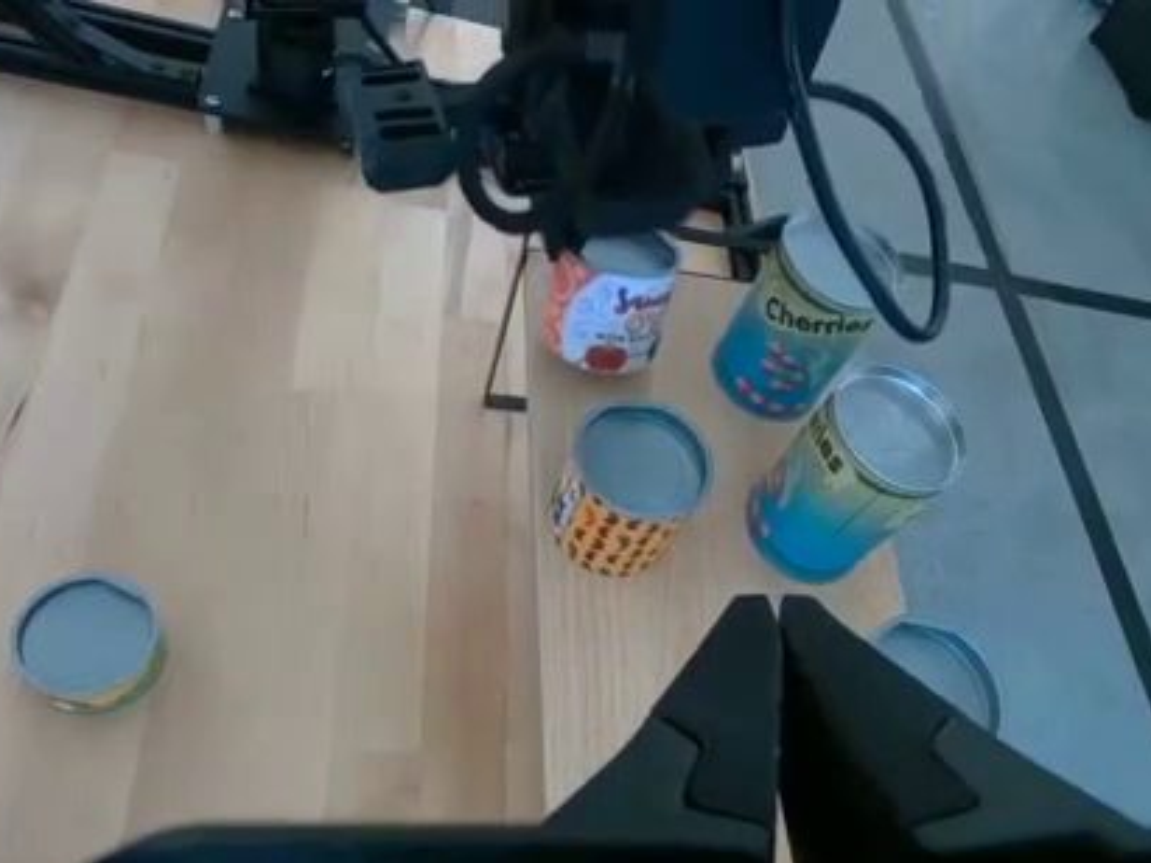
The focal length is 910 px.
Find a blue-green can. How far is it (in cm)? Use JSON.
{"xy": [858, 469], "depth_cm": 39.4}
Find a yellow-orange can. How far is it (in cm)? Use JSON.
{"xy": [628, 483], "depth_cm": 39.9}
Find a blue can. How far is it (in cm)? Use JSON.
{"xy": [791, 332], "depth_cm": 46.3}
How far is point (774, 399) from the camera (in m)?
0.505
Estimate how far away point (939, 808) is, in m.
0.061
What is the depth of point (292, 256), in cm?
64.9
